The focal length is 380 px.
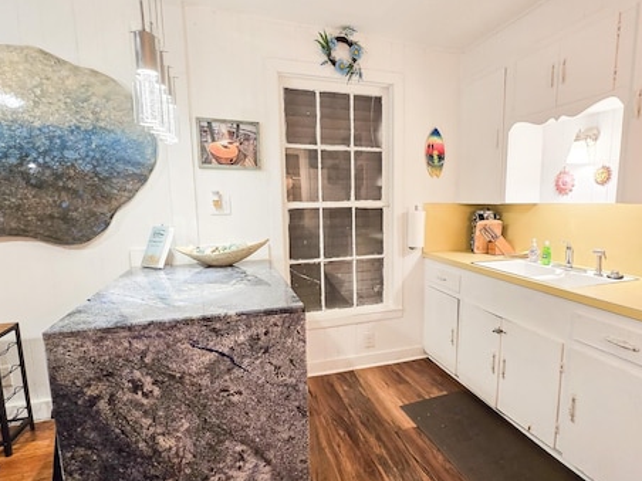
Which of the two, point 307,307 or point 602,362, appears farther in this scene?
point 307,307

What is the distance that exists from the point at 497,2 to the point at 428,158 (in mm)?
1076

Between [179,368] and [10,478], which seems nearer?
[179,368]

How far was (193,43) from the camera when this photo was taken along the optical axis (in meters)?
2.50

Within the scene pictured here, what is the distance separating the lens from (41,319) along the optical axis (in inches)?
97.3

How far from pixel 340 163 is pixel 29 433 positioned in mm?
2517

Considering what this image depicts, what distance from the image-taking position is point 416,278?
3.02m

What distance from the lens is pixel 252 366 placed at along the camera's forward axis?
4.75ft

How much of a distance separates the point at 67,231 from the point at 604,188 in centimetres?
316

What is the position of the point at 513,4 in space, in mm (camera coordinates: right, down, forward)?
(1158, -1401, 2220)

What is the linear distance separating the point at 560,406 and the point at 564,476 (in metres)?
0.33

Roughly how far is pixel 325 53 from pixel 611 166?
195 centimetres

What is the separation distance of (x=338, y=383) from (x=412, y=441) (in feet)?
2.64

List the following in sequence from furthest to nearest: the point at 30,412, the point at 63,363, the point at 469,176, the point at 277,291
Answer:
the point at 469,176
the point at 30,412
the point at 277,291
the point at 63,363

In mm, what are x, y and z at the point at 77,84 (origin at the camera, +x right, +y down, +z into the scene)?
(-1318, -854, 2360)

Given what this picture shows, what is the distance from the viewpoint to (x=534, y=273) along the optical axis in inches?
91.3

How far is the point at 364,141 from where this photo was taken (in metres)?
2.92

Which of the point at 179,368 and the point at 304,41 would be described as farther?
the point at 304,41

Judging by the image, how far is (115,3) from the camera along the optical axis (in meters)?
2.40

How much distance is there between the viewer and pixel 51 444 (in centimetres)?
225

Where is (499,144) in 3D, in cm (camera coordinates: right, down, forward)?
(122, -65, 250)

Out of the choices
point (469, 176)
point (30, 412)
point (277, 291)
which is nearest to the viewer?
point (277, 291)

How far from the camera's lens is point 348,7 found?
2393 mm
